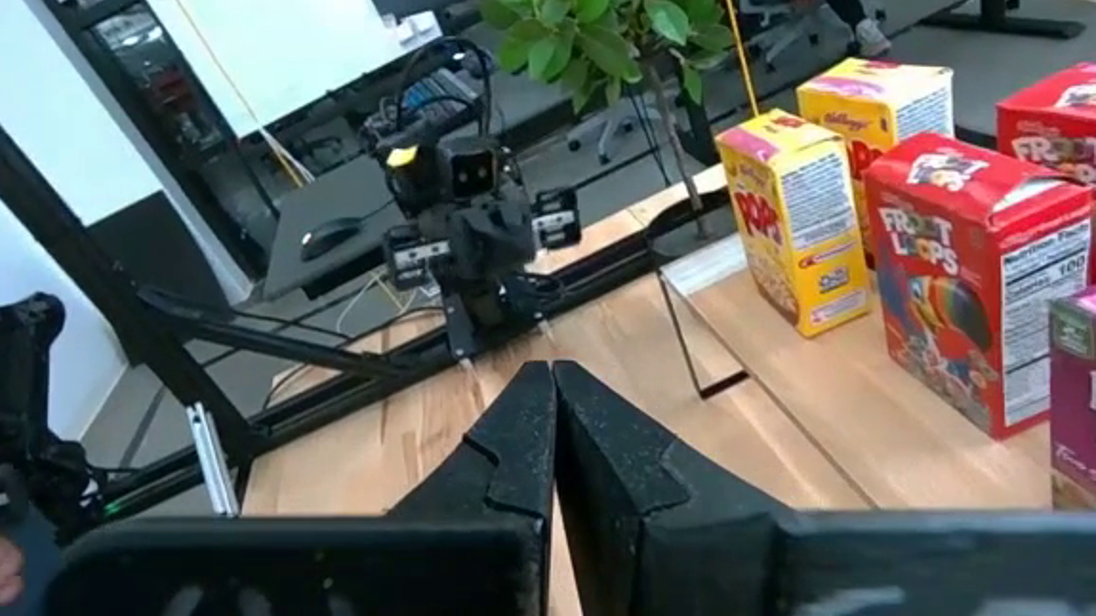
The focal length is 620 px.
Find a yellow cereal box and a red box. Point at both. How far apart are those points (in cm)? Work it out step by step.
Yellow cereal box: pixel (784, 155), depth ≈ 33.1 cm
Red box: pixel (978, 218), depth ≈ 23.4 cm
Difference in the image plane ≈ 5.3 cm
Depth difference = 33.1 - 23.4 = 9.7 cm
Straight-line distance = √(difference in the image plane² + depth difference²) = √(5.3² + 9.7²) = 11.1 cm
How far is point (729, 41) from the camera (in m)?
0.514
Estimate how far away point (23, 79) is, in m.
3.042
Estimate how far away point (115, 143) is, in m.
3.403
